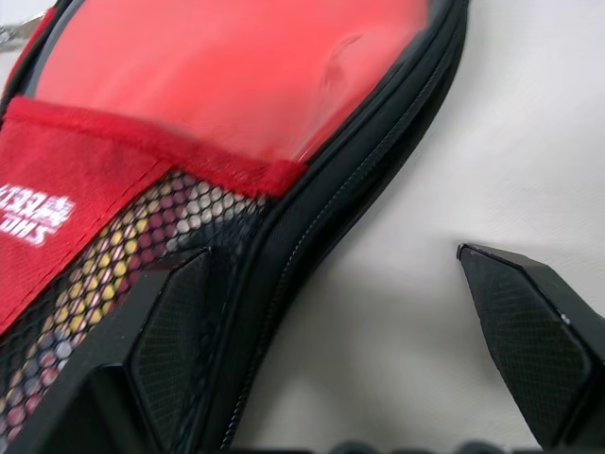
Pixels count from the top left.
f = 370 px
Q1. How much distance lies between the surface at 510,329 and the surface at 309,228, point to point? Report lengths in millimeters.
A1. 52 mm

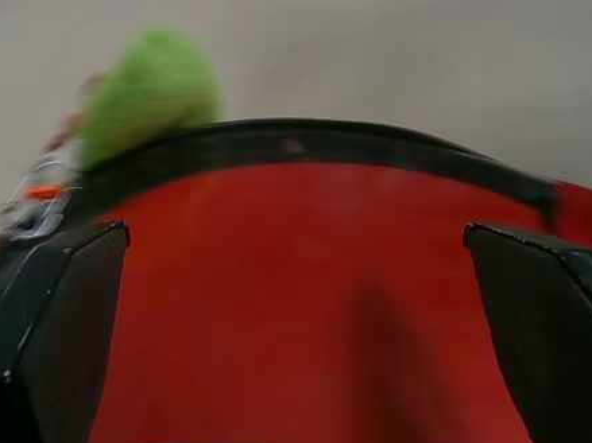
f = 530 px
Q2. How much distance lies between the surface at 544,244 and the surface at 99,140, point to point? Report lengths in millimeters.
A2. 143 mm

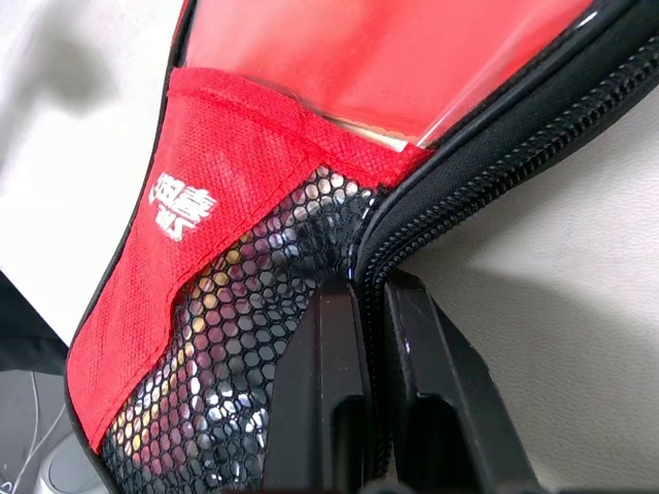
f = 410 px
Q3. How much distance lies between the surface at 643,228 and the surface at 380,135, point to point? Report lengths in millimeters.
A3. 57 mm

